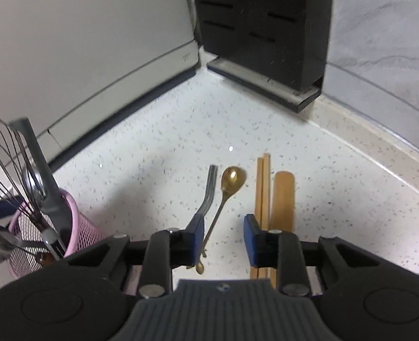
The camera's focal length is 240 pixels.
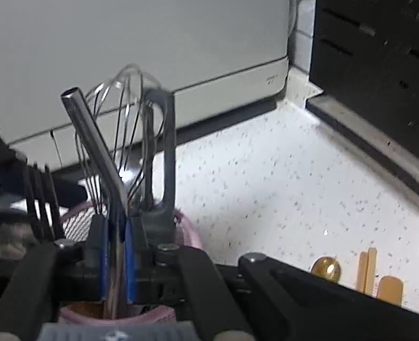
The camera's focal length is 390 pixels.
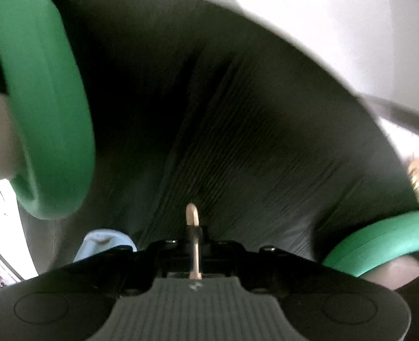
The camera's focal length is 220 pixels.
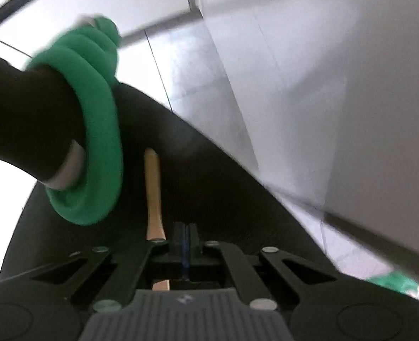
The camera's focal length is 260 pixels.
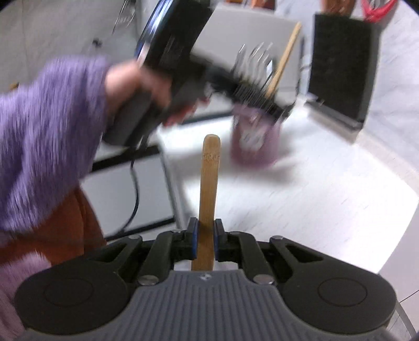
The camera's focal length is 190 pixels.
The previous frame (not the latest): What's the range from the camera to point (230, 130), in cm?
95.8
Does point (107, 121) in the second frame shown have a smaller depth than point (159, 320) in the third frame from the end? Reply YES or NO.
NO
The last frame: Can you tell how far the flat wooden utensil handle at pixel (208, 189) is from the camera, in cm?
12.4
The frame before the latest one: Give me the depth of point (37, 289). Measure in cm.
5.4
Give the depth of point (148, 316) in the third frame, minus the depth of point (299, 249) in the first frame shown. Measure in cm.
-3.4
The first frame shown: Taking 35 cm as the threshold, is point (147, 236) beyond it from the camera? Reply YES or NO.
NO
